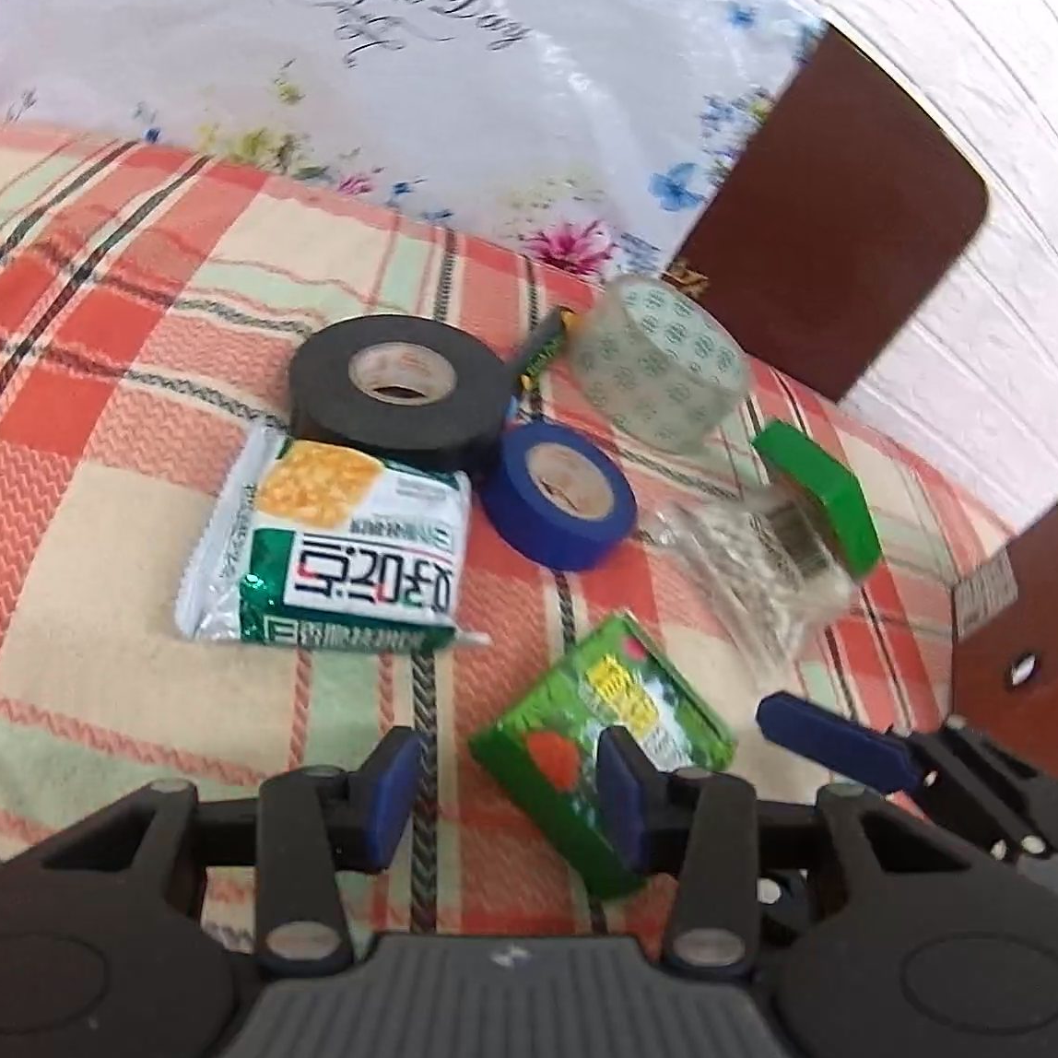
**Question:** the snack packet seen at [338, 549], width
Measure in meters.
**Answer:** Best guess: 0.068m.

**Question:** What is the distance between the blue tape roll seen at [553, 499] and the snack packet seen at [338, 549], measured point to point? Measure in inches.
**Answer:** Roughly 3.5in.

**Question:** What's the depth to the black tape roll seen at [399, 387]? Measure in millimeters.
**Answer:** 218mm, roughly.

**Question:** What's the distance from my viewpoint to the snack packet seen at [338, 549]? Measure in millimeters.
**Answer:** Around 168mm.

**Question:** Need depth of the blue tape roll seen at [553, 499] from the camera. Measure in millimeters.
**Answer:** Roughly 232mm.

